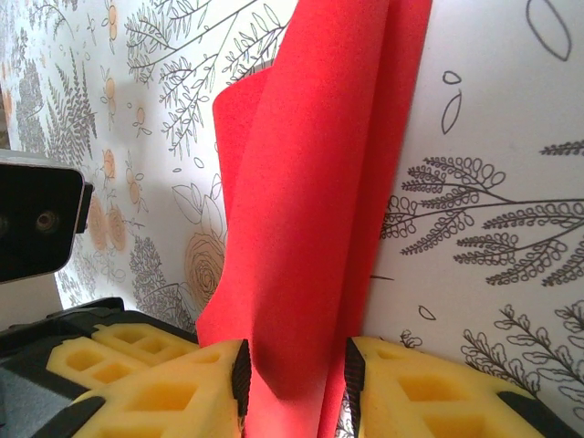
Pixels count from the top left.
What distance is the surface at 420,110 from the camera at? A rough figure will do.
Its depth is about 8 cm.
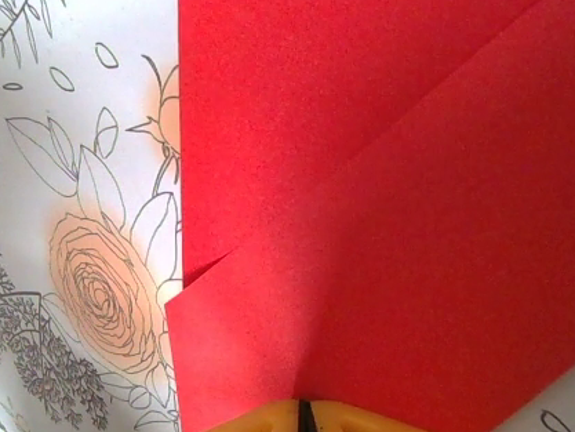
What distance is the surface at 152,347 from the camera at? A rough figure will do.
Its depth is about 12 cm.
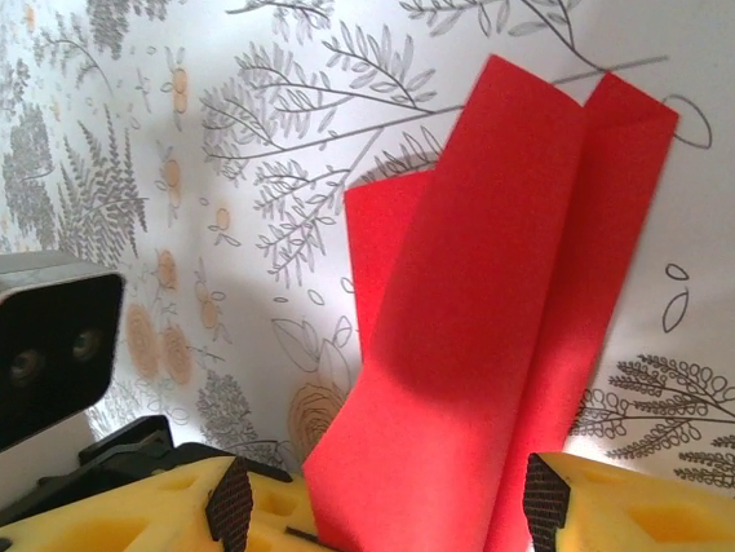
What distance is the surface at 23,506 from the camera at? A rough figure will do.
Its depth is about 13 cm.
